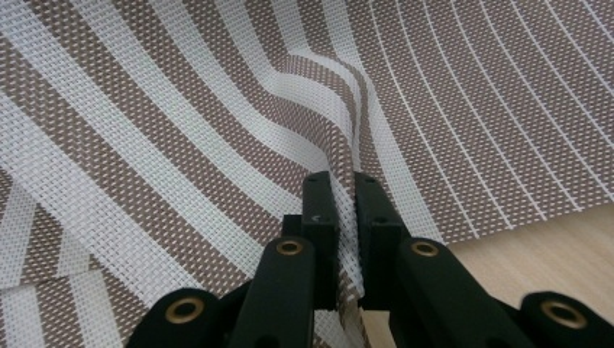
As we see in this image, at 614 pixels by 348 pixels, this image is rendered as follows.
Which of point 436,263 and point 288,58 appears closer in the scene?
point 436,263

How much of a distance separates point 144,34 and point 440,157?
135mm

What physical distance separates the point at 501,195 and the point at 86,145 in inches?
6.19

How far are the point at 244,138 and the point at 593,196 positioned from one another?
0.142 meters

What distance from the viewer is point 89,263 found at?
12.1cm

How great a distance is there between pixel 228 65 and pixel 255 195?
0.070m

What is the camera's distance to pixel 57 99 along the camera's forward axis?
4.65 inches

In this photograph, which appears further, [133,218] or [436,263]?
[133,218]

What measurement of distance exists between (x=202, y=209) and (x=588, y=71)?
186 millimetres

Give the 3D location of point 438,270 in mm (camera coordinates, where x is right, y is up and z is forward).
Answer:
(25, -19, 60)

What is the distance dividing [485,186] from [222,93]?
12.2cm

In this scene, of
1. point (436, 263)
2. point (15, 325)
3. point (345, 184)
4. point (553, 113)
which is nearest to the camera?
point (436, 263)

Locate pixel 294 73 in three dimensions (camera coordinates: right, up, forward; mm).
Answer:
(-6, 48, 150)

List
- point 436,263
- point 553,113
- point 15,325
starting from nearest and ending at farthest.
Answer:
point 436,263 → point 15,325 → point 553,113

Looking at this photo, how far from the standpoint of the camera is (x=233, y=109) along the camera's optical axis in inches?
6.00

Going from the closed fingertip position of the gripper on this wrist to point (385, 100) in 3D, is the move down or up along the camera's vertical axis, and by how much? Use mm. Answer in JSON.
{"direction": "up", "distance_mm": 43}

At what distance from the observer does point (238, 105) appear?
0.506ft

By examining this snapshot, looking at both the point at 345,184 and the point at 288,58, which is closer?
the point at 345,184

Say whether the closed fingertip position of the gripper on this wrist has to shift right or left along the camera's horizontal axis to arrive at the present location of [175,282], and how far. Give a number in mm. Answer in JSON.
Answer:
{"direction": "left", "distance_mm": 53}

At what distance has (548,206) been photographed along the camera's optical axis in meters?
0.114

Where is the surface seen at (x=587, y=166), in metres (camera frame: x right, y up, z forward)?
(0.107, 0.003, 0.119)

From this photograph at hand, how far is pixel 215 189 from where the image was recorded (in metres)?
0.126

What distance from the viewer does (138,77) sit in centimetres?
13.3

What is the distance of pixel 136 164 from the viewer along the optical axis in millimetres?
124

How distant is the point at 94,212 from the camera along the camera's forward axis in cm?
11.6

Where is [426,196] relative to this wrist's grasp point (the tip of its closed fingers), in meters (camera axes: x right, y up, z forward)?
(0.036, -0.002, 0.006)

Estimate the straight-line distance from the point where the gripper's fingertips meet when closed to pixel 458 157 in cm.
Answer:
5.7
